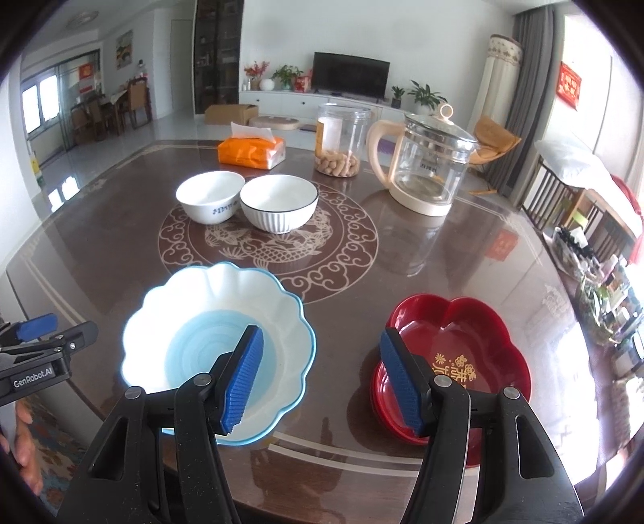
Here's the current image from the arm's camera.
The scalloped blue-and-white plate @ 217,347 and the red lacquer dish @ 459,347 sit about 25.4 centimeters from each other.
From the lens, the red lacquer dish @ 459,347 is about 23.1 centimeters away.
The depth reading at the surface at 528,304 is 31.3 centimeters.
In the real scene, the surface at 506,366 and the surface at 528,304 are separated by 20.4 centimeters, point to point.
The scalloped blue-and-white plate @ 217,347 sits 22.2 centimeters from the camera.
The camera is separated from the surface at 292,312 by 22.0 centimeters.
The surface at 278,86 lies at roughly 239.5 centimeters from the camera.
